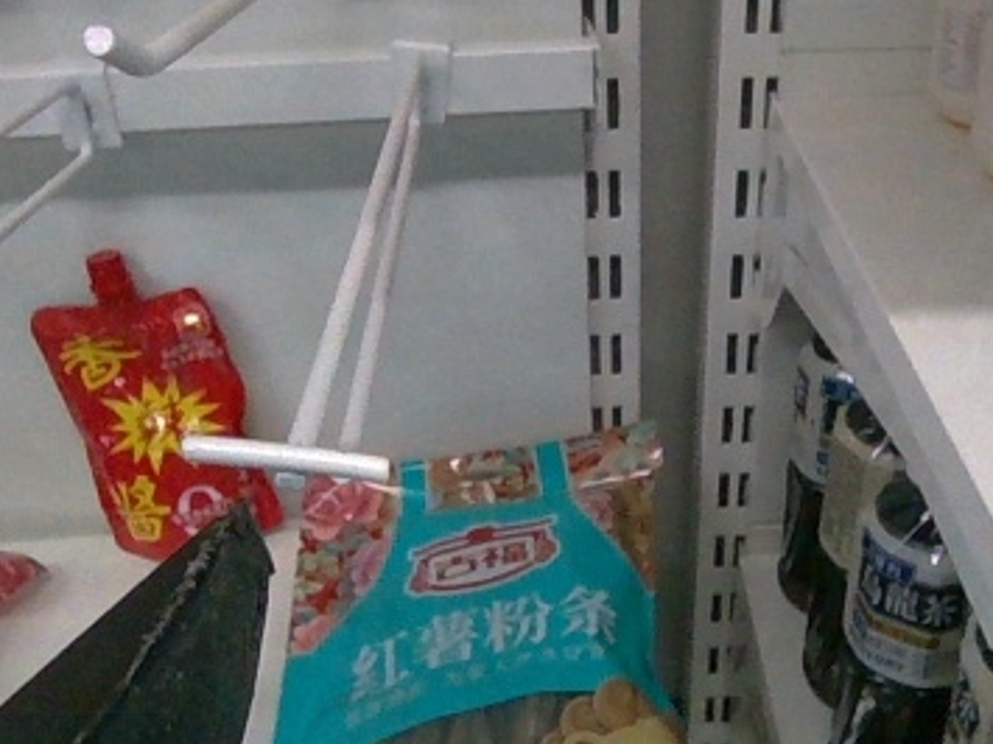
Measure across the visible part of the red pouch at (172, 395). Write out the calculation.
True size: about 8.5 cm
Endpoints: (81, 432), (237, 369)
Size in pixels = sqrt((237 - 81)^2 + (432 - 369)^2) = 168 px
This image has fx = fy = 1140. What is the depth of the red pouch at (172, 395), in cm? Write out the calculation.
Distance = focal length * true size / size in pixels = 1140 * 8.5 / 168 = 57.7 cm
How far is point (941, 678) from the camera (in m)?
0.472
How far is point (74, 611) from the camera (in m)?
0.586
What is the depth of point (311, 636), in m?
0.545
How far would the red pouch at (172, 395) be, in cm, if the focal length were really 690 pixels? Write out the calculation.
Distance = focal length * true size / size in pixels = 690 * 8.5 / 168 = 34.9 cm
